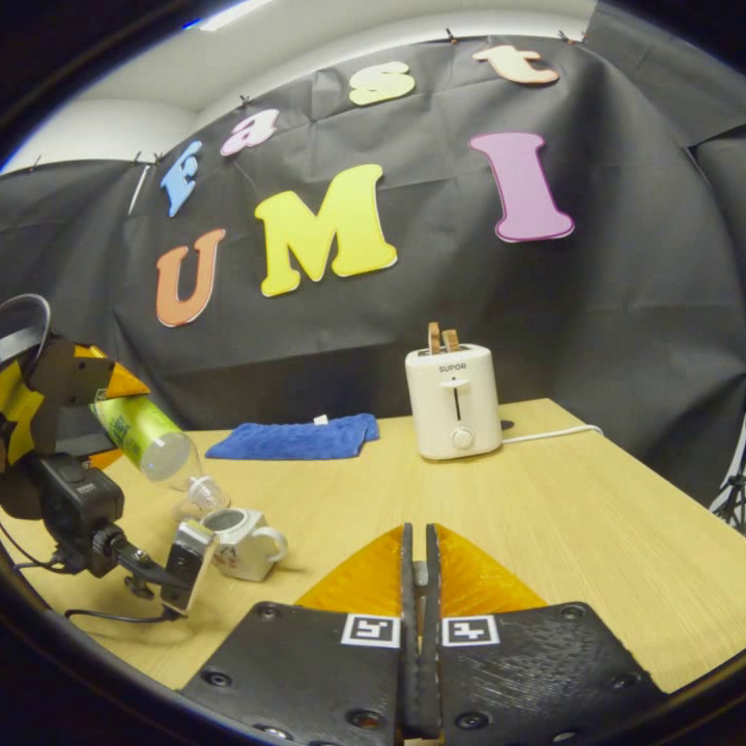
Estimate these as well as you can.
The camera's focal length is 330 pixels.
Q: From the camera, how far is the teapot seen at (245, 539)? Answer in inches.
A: About 8.0in.
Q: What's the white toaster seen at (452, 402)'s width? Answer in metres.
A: 0.119m or so.
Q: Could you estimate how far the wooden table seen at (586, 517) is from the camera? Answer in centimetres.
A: That's 25.8cm.
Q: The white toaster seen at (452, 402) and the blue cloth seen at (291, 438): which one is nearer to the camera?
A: The white toaster, I think.
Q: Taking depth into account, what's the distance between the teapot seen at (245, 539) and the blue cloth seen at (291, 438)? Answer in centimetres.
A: About 40.9cm apart.
